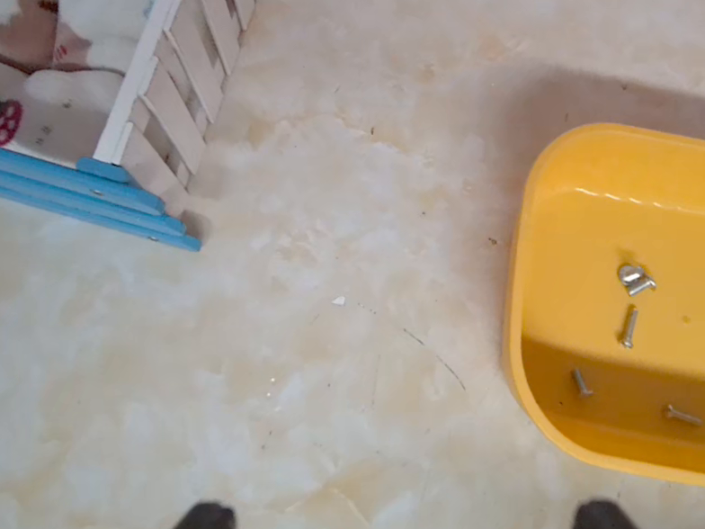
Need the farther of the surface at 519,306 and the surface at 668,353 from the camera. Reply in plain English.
Probably the surface at 668,353.
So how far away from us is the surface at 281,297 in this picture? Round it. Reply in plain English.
Estimated at 36 cm.
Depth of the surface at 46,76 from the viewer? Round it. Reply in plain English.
Roughly 33 cm.
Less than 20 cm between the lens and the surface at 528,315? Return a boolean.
false
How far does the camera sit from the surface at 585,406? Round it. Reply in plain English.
It's about 35 cm away.
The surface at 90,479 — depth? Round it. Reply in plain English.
About 34 cm.
